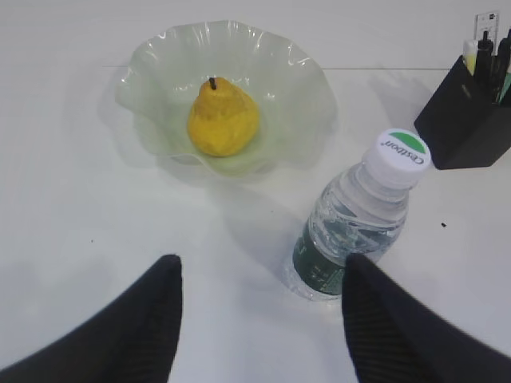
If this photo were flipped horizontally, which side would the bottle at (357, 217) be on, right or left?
Left.

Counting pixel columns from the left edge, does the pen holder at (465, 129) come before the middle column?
No.

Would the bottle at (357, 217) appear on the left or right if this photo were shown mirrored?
Left.

